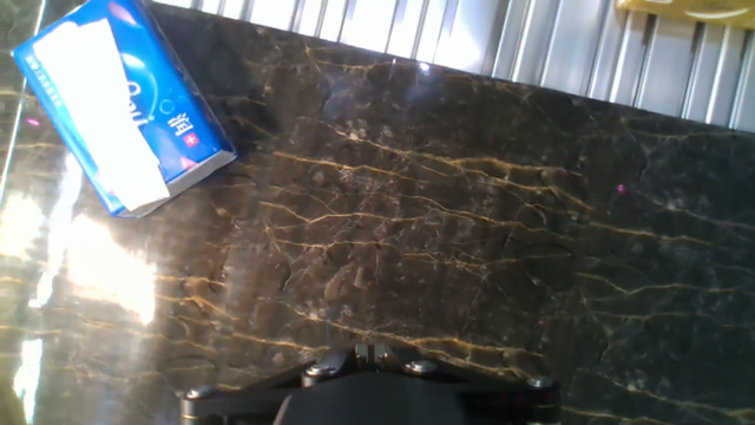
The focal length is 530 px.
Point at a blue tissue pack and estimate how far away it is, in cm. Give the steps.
Position in the image: (118, 106)
Edges: (64, 141), (183, 66)
Size in the image = sqrt((183 - 64)^2 + (141 - 66)^2) = 141 px
Physical size: about 9.7 cm
Depth = focal length * physical size / size in the image = 530 * 9.7 / 141 = 36.5 cm
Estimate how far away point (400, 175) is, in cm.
42.3
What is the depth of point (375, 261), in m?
0.422
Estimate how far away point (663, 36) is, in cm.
42.8
